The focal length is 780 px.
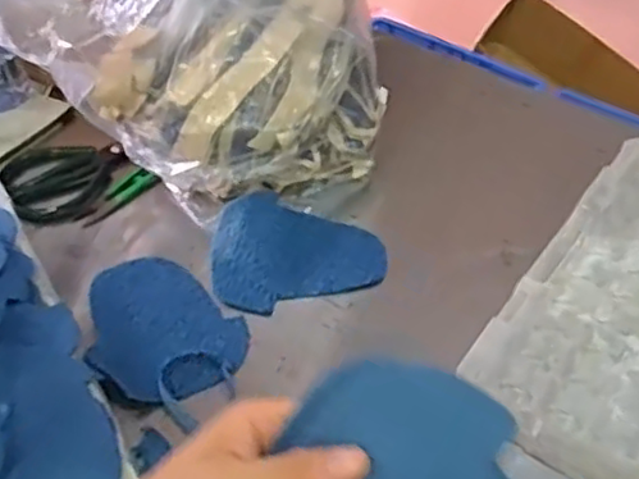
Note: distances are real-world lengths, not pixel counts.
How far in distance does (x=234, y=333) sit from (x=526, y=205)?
41.6cm

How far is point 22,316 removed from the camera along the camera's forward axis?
0.628 metres

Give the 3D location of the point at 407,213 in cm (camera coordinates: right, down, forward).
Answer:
(10.0, -3.0, 88.5)

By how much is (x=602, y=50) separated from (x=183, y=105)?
1.689 m

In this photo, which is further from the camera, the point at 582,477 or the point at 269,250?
the point at 269,250

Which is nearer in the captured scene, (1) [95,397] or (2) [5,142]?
(1) [95,397]

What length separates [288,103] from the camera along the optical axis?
0.729 metres

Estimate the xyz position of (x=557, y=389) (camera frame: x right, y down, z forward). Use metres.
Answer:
(0.182, 0.115, 0.589)

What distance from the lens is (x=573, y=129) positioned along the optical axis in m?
0.913

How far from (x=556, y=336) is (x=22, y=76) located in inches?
26.48

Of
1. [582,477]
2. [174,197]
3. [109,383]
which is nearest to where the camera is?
[582,477]

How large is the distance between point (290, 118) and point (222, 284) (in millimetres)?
166

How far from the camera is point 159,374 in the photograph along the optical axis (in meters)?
0.620

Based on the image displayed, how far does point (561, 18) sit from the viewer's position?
208.0 cm

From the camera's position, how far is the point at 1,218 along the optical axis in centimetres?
72.6

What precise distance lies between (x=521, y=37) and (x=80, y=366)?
1.832m

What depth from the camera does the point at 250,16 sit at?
2.395ft

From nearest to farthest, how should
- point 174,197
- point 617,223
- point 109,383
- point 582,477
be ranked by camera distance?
point 582,477 → point 109,383 → point 617,223 → point 174,197

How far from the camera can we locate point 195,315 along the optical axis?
2.223 ft

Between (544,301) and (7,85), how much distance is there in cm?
66.1

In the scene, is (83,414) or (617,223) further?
(617,223)

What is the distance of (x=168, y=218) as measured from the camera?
794 millimetres

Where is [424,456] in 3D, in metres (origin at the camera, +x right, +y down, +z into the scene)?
(0.040, 0.083, 0.297)
